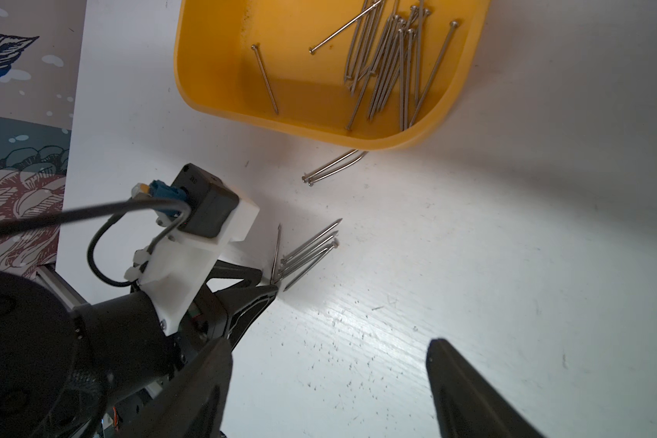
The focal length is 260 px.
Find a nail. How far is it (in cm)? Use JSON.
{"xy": [256, 48], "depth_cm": 26.8}
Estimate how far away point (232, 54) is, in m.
0.271
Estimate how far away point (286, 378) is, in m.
0.257
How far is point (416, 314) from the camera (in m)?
0.203
